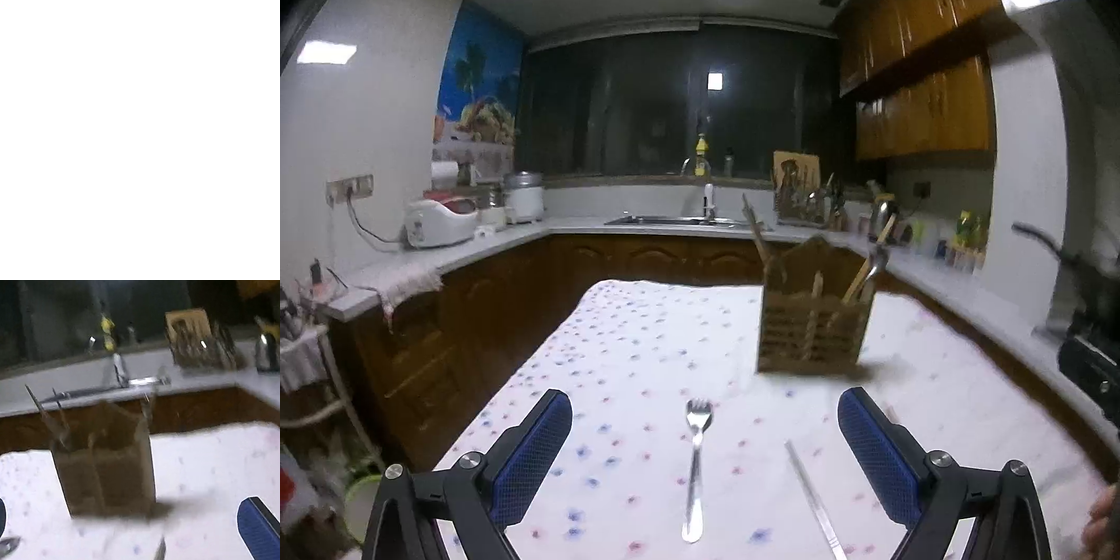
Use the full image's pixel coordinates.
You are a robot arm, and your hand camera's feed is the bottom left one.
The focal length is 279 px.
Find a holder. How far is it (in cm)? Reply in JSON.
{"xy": [107, 469], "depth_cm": 40.5}
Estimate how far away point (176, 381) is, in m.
1.536
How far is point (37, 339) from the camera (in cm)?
210.5
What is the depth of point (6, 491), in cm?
56.9
